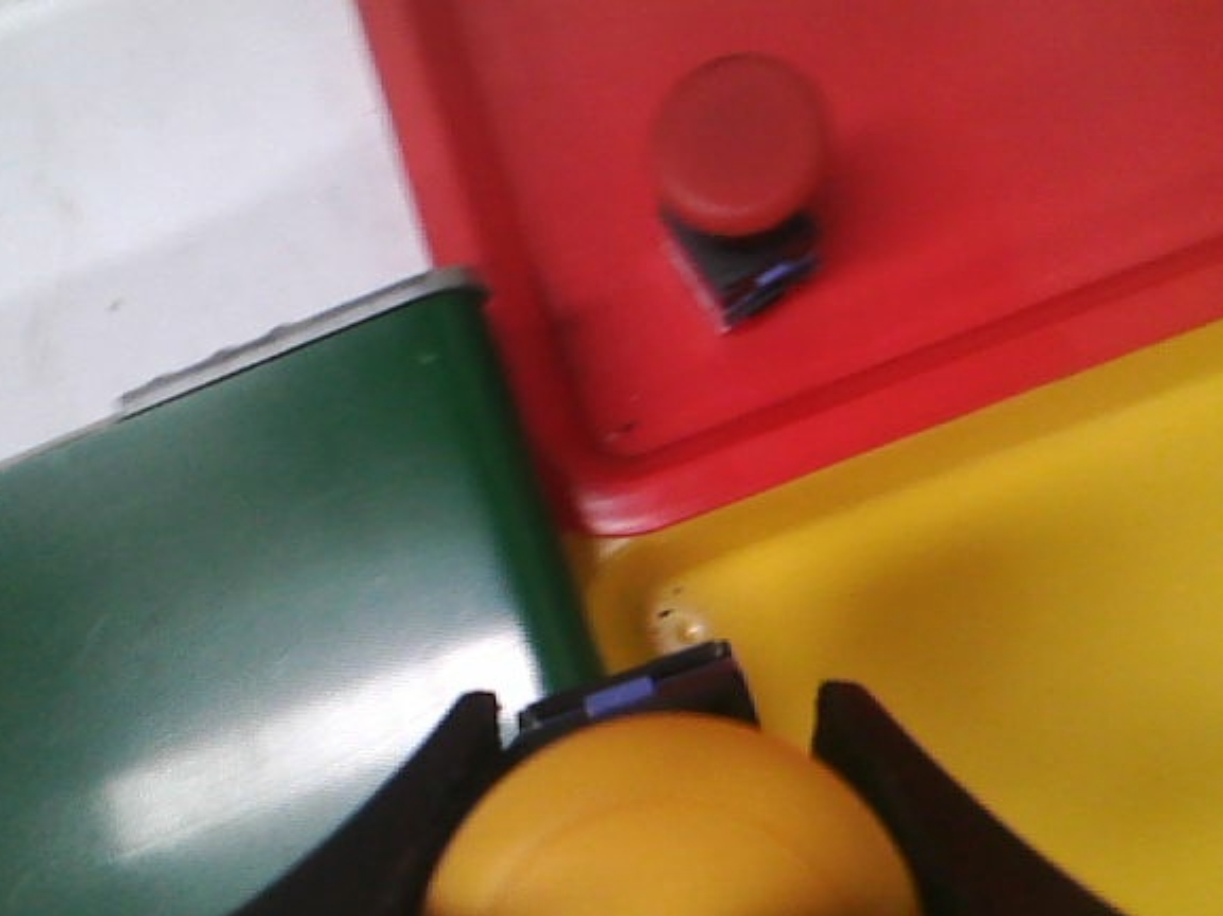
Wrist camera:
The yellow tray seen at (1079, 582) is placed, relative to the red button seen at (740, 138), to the right in this shot.
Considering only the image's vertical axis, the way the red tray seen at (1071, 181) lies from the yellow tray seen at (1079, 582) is up.
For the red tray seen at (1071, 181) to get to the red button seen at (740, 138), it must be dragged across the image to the left.
